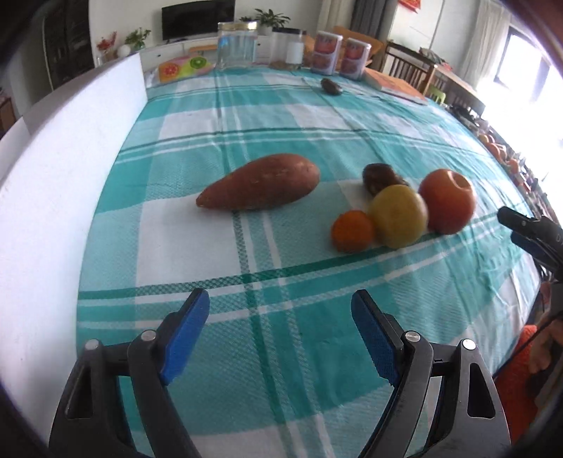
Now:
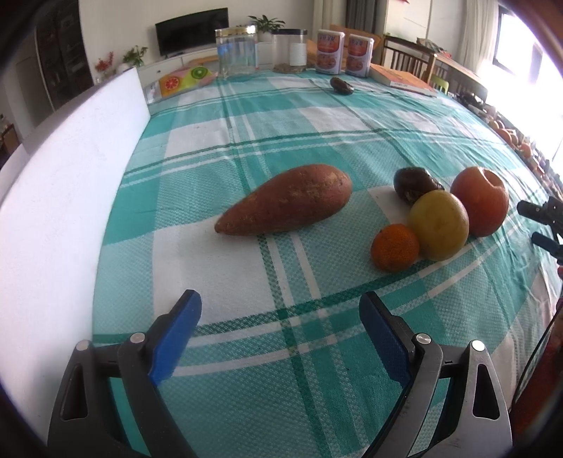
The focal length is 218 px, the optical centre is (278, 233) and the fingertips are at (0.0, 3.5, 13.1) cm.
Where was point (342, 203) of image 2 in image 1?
[309, 188]
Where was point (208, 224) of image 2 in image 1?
[190, 199]
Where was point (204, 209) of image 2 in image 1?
[189, 186]
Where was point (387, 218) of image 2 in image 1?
[351, 206]
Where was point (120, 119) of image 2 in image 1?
[120, 101]
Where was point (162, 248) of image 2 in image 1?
[148, 217]
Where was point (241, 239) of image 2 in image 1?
[218, 213]
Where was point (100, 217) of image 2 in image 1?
[95, 188]
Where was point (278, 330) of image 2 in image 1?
[241, 291]
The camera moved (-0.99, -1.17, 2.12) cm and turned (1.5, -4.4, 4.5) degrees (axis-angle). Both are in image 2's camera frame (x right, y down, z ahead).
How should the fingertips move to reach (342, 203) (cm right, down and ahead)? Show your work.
Same point in image 1: (309, 188)
Lens distortion: too large to triangulate
Depth ≈ 13.8 cm
Right of the camera ≈ 4.2 cm
Down from the camera ≈ -2.0 cm
From the fingertips = (right, down, depth) - fingertips = (4.2, -2.0, 13.8) - (0.0, 3.5, 13.1) = (4.2, -5.5, 0.7) cm
Is that point where the fingertips would close? no
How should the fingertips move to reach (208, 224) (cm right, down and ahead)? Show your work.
Same point in image 1: (190, 199)
Lens distortion: too large to triangulate
Depth ≈ 15.2 cm
Right of the camera ≈ -5.1 cm
Down from the camera ≈ -0.6 cm
From the fingertips = (right, down, depth) - fingertips = (-5.1, -0.6, 15.2) - (0.0, 3.5, 13.1) = (-5.1, -4.1, 2.1) cm
Is that point where the fingertips would close? no
